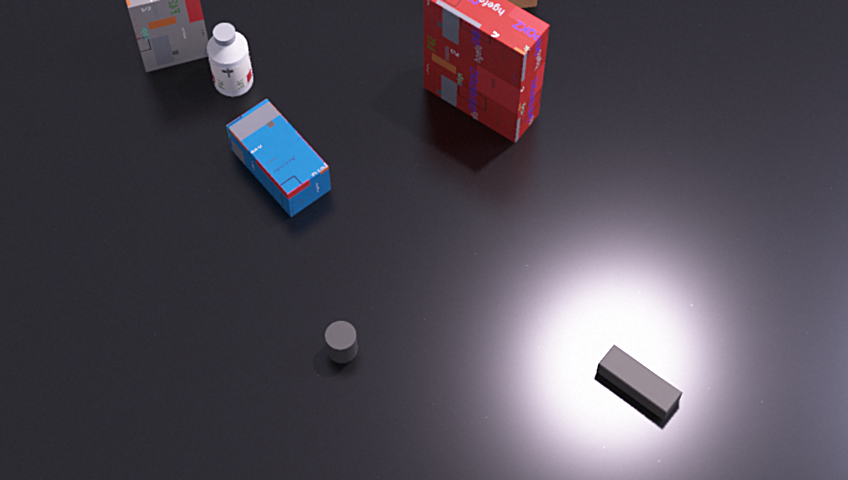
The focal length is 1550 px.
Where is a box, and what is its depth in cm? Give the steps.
Position in the image: (279, 157)
Opposite edges: (242, 115), (315, 198)
Size in pixels = sqrt((315 - 242)^2 + (198 - 115)^2) = 111 px
Physical size ≈ 15.2 cm
Distance = focal length * physical size / size in pixels = 1550 * 15.2 / 111 = 212.3 cm
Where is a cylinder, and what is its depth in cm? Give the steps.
Position in the image: (341, 342)
Opposite edges: (339, 321), (343, 362)
Size in pixels = sqrt((343 - 339)^2 + (362 - 321)^2) = 41 px
Physical size ≈ 5.4 cm
Distance = focal length * physical size / size in pixels = 1550 * 5.4 / 41 = 204.1 cm
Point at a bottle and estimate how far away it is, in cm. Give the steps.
Position in the image: (229, 61)
Opposite edges: (210, 63), (248, 55)
Size in pixels = sqrt((248 - 210)^2 + (63 - 55)^2) = 39 px
Physical size ≈ 5.2 cm
Distance = focal length * physical size / size in pixels = 1550 * 5.2 / 39 = 206.7 cm
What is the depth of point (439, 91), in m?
2.196
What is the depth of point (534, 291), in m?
2.066
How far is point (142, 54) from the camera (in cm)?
218.9
